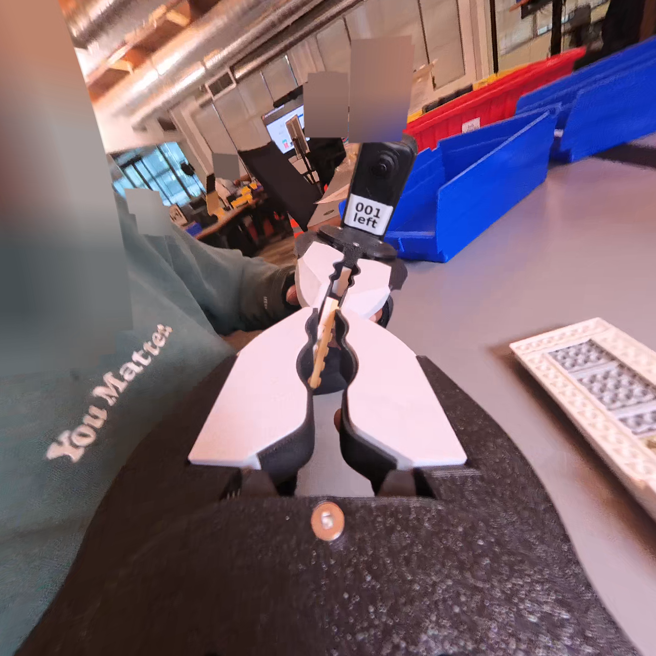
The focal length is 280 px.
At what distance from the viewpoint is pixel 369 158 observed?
0.216 metres

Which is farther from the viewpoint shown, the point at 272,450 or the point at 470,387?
the point at 470,387

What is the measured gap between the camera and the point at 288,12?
421.2 cm

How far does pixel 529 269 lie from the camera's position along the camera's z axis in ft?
0.998

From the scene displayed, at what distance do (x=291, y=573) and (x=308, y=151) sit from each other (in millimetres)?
3155

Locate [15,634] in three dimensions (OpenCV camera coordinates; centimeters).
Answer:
(-14.0, 13.7, 12.3)

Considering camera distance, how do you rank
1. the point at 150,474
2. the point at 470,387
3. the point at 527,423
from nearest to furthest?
the point at 150,474, the point at 527,423, the point at 470,387

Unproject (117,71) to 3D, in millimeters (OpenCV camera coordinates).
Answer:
(-3172, -3867, 4145)

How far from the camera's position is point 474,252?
0.377 m

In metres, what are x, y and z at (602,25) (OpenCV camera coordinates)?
(2.402, -2.653, 2.411)

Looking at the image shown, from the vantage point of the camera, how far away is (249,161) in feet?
3.316

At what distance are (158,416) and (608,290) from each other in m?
0.397

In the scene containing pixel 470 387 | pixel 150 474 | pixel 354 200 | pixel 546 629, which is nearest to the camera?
pixel 546 629

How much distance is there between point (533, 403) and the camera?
194 mm

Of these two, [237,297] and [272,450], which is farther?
[237,297]

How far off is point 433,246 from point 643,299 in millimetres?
201

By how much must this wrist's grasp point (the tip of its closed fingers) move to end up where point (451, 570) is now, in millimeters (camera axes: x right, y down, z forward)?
(20, 47, -100)

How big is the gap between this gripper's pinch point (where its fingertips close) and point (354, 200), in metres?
0.146

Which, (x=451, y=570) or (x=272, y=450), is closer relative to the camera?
(x=451, y=570)

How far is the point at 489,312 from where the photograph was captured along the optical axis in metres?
0.279

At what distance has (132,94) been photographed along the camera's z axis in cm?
433.4

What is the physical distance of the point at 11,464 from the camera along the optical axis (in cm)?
14.2

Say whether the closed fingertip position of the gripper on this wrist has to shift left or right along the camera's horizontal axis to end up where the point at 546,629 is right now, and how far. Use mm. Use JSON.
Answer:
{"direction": "right", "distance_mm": 31}

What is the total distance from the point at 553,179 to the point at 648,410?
45.7 cm

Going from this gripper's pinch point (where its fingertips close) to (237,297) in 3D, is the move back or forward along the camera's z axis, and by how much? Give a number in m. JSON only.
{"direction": "forward", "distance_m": 0.263}

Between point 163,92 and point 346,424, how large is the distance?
6.674 metres

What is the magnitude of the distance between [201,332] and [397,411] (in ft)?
0.913
